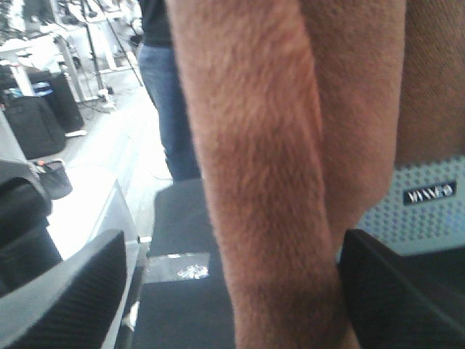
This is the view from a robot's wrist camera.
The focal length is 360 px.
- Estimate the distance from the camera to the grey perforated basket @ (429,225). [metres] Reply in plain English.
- In this image, the depth of the grey perforated basket @ (429,225) is roughly 0.406 m.
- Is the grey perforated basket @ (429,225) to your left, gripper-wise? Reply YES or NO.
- NO
